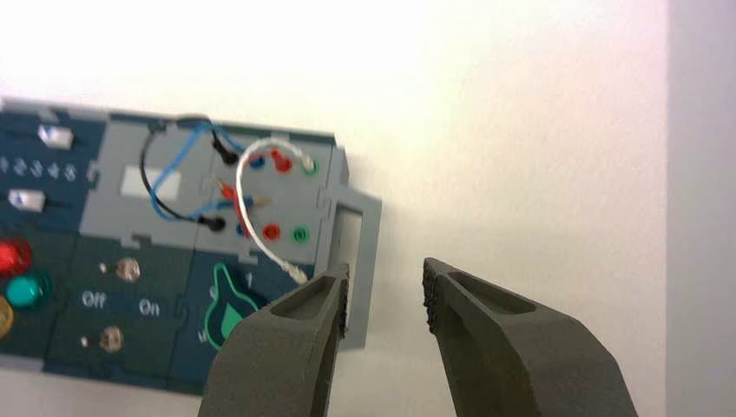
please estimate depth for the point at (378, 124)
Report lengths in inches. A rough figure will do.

16

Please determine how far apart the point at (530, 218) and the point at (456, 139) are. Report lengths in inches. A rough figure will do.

4

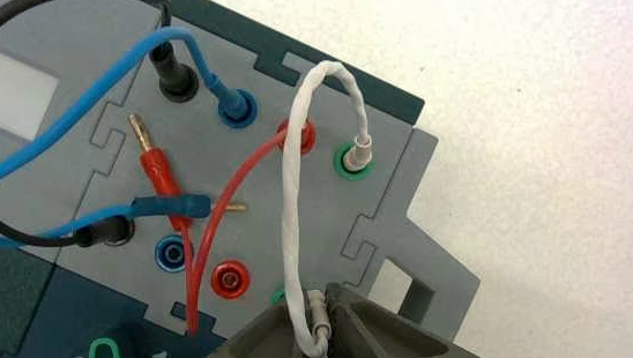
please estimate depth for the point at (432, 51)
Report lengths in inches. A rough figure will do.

11

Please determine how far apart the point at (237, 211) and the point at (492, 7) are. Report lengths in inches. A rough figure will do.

7

